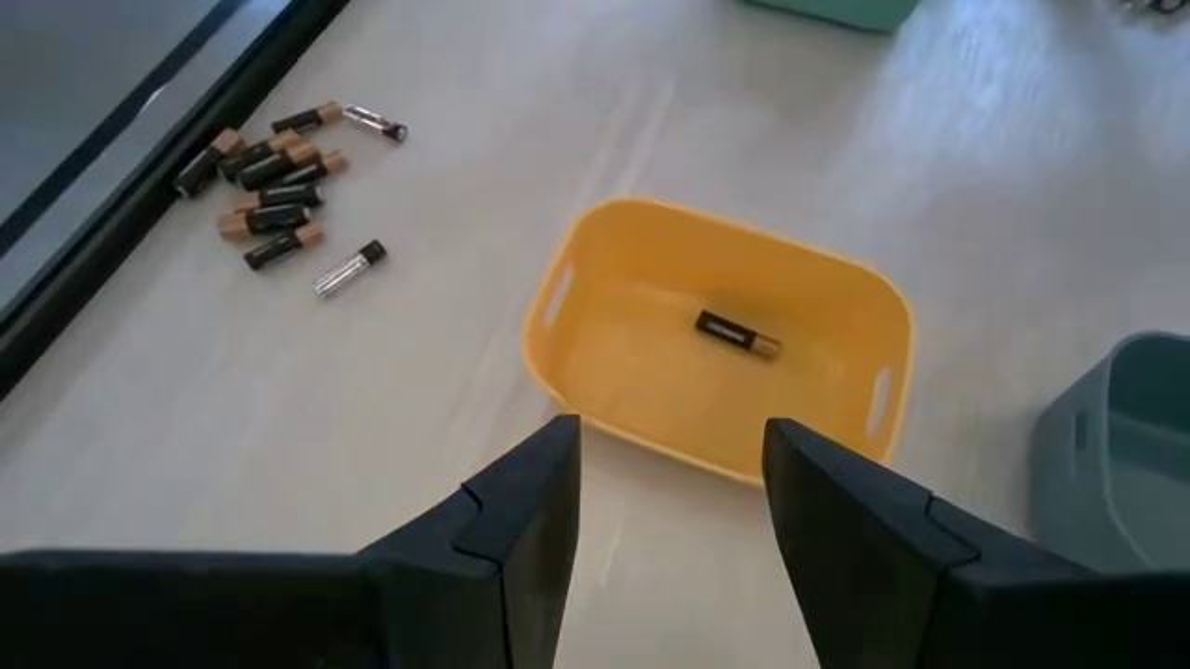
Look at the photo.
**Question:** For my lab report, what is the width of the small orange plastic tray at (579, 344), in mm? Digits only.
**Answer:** 112

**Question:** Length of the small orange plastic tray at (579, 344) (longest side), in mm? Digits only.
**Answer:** 157

